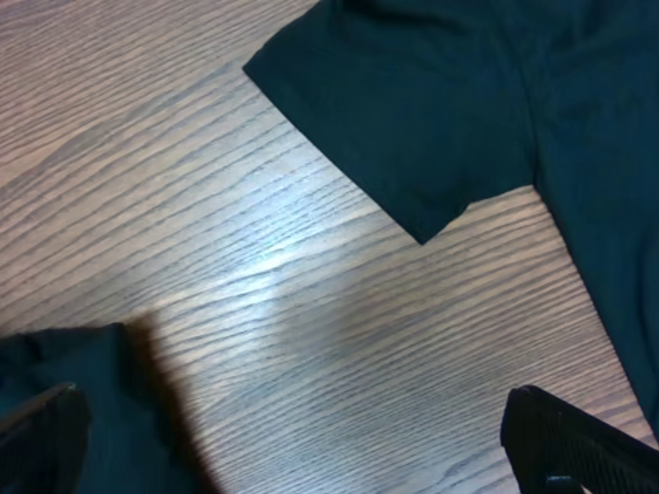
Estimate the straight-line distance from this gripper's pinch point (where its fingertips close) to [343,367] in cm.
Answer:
18.7

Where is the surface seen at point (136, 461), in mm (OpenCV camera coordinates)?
(-111, 124, 248)

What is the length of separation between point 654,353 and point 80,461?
1.005 feet

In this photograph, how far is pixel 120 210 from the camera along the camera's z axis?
277mm

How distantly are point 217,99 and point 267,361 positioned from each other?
0.553ft

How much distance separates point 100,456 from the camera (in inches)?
9.64

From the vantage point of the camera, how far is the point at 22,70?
27.7cm

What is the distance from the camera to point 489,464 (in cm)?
27.7

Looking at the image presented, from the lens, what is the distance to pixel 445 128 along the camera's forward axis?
27.6 centimetres

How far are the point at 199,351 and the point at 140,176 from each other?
4.67 inches

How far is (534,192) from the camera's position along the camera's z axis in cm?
27.8

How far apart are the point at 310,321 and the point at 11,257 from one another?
0.660 ft

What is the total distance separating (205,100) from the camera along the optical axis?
277 mm

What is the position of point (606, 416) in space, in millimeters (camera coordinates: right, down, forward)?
(165, 101, 277)

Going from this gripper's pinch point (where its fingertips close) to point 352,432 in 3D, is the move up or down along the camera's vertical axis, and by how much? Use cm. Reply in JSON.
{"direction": "down", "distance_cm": 8.1}

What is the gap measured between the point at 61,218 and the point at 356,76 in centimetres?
21.0

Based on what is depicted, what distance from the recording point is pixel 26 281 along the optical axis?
276 mm

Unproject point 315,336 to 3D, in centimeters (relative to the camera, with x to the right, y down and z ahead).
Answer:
(-0.9, 5.6, 27.7)

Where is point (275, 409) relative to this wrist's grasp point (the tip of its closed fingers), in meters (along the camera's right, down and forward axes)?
(-0.027, 0.067, 0.182)

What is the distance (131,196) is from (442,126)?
20.0cm

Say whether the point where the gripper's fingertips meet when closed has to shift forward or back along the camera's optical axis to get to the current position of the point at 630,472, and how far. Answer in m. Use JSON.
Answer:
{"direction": "back", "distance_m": 0.030}

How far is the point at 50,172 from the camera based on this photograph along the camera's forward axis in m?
0.277
